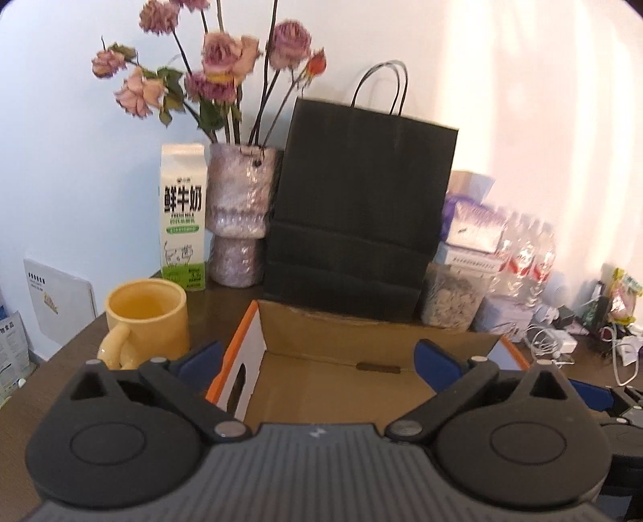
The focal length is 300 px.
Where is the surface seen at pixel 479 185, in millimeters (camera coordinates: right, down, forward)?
(253, -130, 414)

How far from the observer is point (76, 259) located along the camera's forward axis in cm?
66.7

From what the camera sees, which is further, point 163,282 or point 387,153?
point 387,153

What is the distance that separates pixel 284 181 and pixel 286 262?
0.131 meters

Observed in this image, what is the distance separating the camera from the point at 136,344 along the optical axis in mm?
251

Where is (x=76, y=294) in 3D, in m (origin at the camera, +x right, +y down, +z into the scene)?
(-0.754, 0.082, 0.704)

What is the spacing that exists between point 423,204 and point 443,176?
0.180 ft

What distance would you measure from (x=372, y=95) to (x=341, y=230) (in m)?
0.269

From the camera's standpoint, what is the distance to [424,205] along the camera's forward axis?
427 mm

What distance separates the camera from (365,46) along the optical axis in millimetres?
446

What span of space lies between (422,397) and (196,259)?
1.277ft

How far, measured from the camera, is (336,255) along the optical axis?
47.5 cm

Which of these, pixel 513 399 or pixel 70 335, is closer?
pixel 513 399

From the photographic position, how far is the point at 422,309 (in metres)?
0.503

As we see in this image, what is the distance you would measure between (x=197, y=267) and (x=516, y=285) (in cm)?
61.7

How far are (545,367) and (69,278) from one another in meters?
1.045

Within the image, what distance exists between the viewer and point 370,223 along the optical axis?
45.1cm

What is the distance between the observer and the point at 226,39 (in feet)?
0.910

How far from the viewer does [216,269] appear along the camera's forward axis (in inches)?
20.04

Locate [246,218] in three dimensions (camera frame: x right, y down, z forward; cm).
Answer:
(-11.5, -7.9, 46.1)

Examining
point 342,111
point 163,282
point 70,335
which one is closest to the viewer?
point 163,282

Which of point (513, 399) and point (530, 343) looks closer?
point (513, 399)

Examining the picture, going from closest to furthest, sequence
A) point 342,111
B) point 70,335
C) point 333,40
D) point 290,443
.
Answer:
point 290,443 → point 342,111 → point 333,40 → point 70,335
